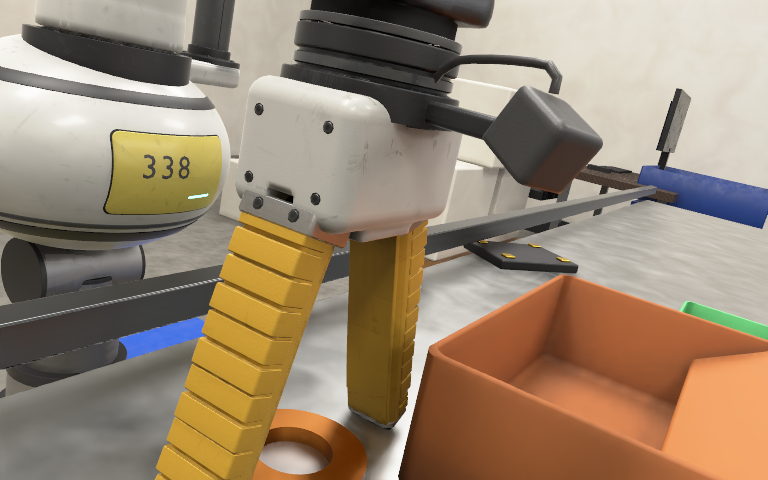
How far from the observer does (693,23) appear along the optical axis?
4.928 meters

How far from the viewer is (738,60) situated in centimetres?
479.4

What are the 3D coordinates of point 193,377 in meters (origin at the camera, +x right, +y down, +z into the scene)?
(-0.069, 0.050, 0.221)

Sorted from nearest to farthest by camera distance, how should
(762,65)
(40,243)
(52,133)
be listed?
1. (52,133)
2. (40,243)
3. (762,65)

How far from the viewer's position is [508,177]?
3835 millimetres

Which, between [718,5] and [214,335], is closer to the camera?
[214,335]

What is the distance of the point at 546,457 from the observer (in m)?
0.236

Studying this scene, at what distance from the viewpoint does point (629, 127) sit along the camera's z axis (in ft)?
17.252

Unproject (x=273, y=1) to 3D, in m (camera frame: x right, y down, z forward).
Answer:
(-1.146, -2.472, 6.344)

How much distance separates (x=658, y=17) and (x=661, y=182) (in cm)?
216.9

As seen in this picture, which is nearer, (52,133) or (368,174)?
(368,174)

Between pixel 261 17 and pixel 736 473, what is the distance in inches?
261.04

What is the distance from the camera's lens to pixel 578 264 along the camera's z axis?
81.0 cm

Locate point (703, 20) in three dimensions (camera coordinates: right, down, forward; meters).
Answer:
(2.553, -1.754, 4.889)

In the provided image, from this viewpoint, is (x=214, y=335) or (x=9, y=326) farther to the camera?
(x=9, y=326)

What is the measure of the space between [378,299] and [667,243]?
100.4cm

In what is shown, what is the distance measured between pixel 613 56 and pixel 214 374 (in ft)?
18.643

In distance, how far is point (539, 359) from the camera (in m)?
0.446

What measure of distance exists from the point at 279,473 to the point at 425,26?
0.619ft

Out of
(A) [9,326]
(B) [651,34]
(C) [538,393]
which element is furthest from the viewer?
(B) [651,34]

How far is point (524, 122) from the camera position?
7.17 inches

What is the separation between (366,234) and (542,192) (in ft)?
13.752

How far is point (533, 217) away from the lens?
85.7cm
